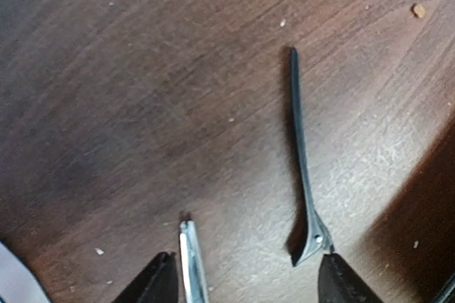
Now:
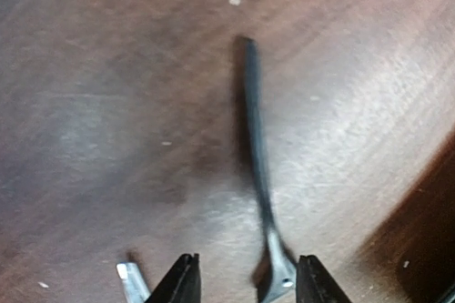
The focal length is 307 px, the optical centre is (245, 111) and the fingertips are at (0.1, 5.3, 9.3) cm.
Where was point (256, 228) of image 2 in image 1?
[295, 192]
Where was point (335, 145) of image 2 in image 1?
[351, 128]
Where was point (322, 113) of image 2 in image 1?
[341, 103]
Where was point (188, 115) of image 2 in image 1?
[249, 99]
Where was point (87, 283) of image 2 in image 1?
[144, 247]
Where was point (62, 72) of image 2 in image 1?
[157, 63]
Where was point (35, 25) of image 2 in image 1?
[138, 28]
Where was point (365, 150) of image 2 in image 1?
[374, 134]
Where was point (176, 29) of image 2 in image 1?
[243, 40]
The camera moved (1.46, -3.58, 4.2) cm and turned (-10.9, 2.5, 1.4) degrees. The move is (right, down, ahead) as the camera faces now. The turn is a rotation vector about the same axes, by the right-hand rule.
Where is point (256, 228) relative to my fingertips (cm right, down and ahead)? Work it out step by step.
Same point in image 1: (295, 192)
Lens distortion: small
With the camera's turn undone = (295, 192) rotated by (10.9, -2.5, -1.4) degrees = (281, 130)
Shift in y = 130 - 228 = -98 px
Pixels from centre = 130 - 111 = 19 px
Depth = (focal length · move down - pixels from centre · move ahead) / shift = (307 · (-3.58) - 19 · 4.2) / (-98) = (-1099.06 - 79.8) / (-98) = -1178.86 / (-98) = 12.0 cm
Right of the camera ≈ 0.5 cm
Down from the camera ≈ 4.8 cm
From the fingertips = (right, down, depth) - fingertips = (0.5, 4.8, 12.0) - (0.1, 5.3, 9.3) = (0.4, -0.5, 2.7) cm
Is that point where the fingertips would close? no
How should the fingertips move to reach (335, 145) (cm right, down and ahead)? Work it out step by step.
Same point in image 1: (351, 128)
Lens distortion: small
With the camera's turn undone = (351, 128) rotated by (10.9, -2.5, -1.4) degrees = (337, 67)
Shift in y = 67 - 145 = -78 px
Pixels from centre = 67 - 111 = -44 px
Depth = (focal length · move down - pixels from centre · move ahead) / shift = (307 · (-3.58) - (-44) · 4.2) / (-78) = (-1099.06 - (-184.8)) / (-78) = -914.26 / (-78) = 11.7 cm
Right of the camera ≈ 3.6 cm
Down from the camera ≈ 1.3 cm
From the fingertips = (right, down, depth) - fingertips = (3.6, 1.3, 11.7) - (0.1, 5.3, 9.3) = (3.5, -4.0, 2.4) cm
Is that point where the fingertips would close? no
